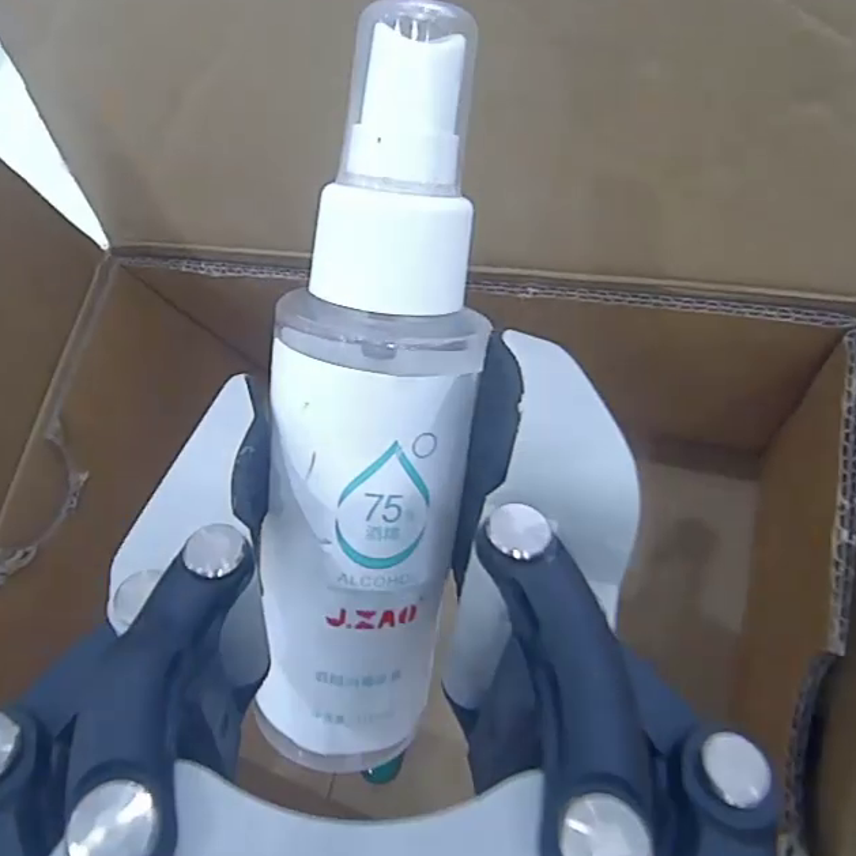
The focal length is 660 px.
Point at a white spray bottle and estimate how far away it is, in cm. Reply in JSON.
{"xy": [376, 358], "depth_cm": 10.6}
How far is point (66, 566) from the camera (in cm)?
28.5
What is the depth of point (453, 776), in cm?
31.0
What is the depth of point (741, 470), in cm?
30.9
